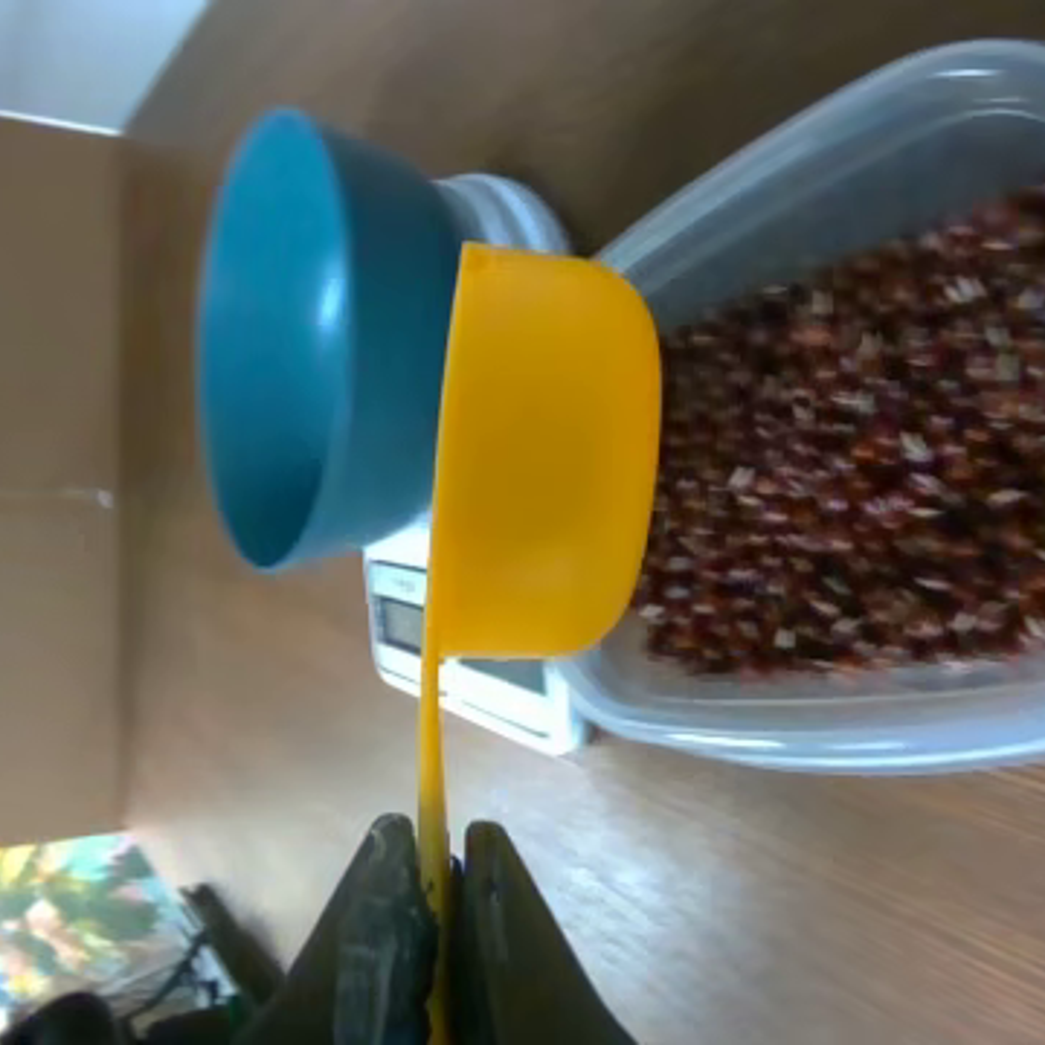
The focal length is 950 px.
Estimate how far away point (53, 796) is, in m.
1.09
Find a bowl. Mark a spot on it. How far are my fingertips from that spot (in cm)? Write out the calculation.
Where the fingertips would meet: at (451, 866), depth ≈ 9.5 cm
Bowl: at (375, 230), depth ≈ 29.2 cm
Ahead = object depth - fingertip depth = 29.2 - 9.5 = 19.7 cm
Right of the fingertips ≈ -2.4 cm
Down from the fingertips ≈ -12.4 cm
Straight-line distance = sqrt(ahead^2 + right^2 + down^2) = sqrt(19.7^2 + (-2.4)^2 + (-12.4)^2) = 23.4 cm
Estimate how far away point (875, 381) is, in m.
0.21
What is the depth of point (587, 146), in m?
0.35
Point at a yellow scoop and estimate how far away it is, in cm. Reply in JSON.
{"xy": [550, 431], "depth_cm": 12.8}
